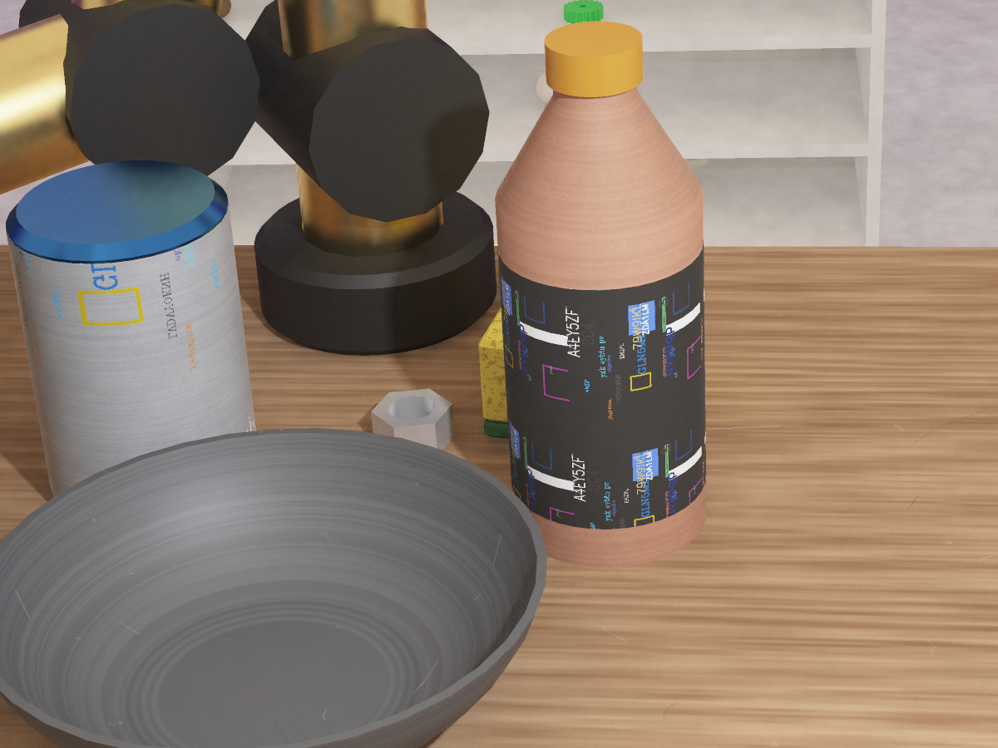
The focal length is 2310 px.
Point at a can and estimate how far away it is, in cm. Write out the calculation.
Position in the image: (129, 313)
Endpoints: (107, 163), (157, 449)
Size in the image = √((157 − 107)² + (449 − 163)²) = 290 px
Physical size ≈ 10.2 cm
Distance = focal length × physical size / size in the image = 2310 × 10.2 / 290 = 81.2 cm
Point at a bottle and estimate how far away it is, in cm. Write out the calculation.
Position in the image: (604, 312)
Endpoints: (593, 22), (610, 567)
Size in the image = √((610 − 593)² + (567 − 22)²) = 545 px
Physical size ≈ 17.8 cm
Distance = focal length × physical size / size in the image = 2310 × 17.8 / 545 = 75.4 cm
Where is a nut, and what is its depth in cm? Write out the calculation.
Position in the image: (415, 417)
Endpoints: (377, 405), (454, 423)
Size in the image = √((454 − 377)² + (423 − 405)²) = 79 px
Physical size ≈ 2.9 cm
Distance = focal length × physical size / size in the image = 2310 × 2.9 / 79 = 84.8 cm
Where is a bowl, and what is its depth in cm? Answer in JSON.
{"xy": [267, 595], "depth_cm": 74.5}
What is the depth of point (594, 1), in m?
2.736
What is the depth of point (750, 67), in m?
2.883
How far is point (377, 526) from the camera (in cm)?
74.9
